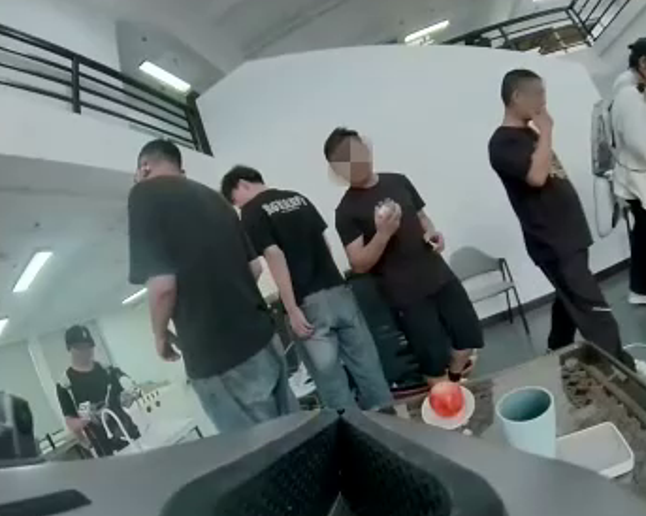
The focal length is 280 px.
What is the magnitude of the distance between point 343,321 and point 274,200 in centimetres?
70.2

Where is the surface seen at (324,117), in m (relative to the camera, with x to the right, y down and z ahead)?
(0.009, -1.358, 2.615)

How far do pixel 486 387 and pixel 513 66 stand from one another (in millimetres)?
2967

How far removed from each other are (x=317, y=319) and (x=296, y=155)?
74.63 inches

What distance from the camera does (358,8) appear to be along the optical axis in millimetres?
4787

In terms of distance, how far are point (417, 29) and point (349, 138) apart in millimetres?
6680

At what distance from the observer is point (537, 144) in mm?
979

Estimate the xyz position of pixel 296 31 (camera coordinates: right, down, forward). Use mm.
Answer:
(-574, -4561, 4914)

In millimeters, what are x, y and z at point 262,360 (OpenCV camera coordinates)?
(-196, 329, 878)

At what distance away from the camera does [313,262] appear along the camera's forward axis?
1.415 metres

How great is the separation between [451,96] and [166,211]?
101.06 inches

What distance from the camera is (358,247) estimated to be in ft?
4.472

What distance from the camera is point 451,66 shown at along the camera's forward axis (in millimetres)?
2260

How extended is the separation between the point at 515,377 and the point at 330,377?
0.936m

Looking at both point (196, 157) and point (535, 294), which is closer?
point (535, 294)

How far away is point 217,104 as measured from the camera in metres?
2.969

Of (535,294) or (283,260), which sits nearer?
(283,260)

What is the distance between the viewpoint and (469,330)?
1.305 metres

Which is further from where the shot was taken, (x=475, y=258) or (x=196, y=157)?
(x=196, y=157)

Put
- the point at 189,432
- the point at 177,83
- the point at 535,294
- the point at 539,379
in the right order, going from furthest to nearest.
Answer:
the point at 177,83
the point at 535,294
the point at 189,432
the point at 539,379

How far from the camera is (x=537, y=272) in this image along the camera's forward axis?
2.137 meters

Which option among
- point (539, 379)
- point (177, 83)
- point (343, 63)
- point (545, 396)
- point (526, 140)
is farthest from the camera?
point (177, 83)

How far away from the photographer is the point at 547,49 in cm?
322.9
